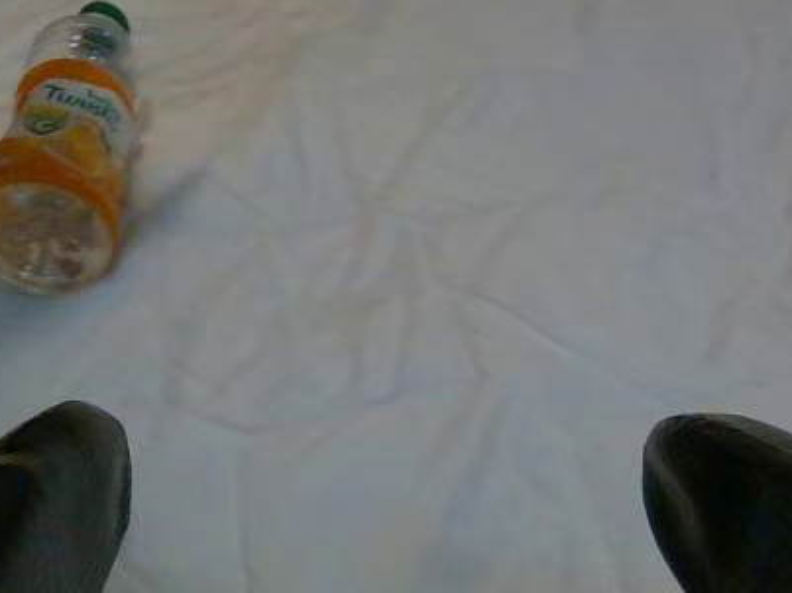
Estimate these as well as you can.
1. Nudging the bottle at pixel (50, 187) so it sits nearer the image's vertical centre line means moving it which way, left or right?
right
2. Suppose a toy car drives from the bottle at pixel (50, 187) straight to the photo's left side. Does it have to cross the middle of the photo?
no
